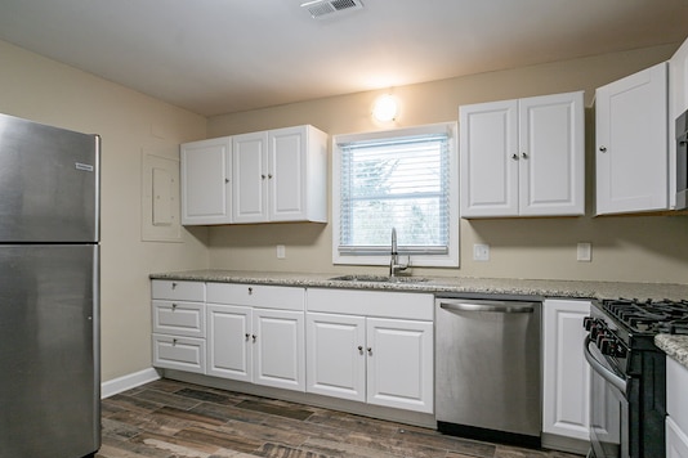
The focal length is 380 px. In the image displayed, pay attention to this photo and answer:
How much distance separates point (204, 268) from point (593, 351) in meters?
3.47

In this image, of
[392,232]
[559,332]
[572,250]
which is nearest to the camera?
[559,332]

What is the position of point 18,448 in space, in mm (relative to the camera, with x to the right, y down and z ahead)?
(-1443, 983, 1788)

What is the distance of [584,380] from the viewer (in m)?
1.97

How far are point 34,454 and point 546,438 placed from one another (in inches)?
102

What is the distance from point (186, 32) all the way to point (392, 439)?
278 cm

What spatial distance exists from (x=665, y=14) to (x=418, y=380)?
8.35 feet

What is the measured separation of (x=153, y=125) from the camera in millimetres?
3577

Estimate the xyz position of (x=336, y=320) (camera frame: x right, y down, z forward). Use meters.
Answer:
(-0.04, 0.64, 2.65)

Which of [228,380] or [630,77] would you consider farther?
[228,380]

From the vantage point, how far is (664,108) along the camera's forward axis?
1897mm

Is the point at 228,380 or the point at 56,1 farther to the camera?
the point at 228,380

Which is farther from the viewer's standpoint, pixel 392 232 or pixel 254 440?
pixel 392 232

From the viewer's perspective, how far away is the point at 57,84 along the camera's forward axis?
2.91 meters

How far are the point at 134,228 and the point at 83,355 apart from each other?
154cm

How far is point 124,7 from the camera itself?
2.23m

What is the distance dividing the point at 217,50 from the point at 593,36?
95.3 inches

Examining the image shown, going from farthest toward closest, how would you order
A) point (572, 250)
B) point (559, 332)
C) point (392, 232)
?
point (392, 232) > point (572, 250) > point (559, 332)

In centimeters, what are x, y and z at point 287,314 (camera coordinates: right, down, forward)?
(-40, 63, 283)

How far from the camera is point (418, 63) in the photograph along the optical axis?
2783 millimetres

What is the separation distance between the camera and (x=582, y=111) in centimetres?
231

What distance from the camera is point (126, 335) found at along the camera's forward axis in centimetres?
326

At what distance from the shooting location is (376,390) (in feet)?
8.17
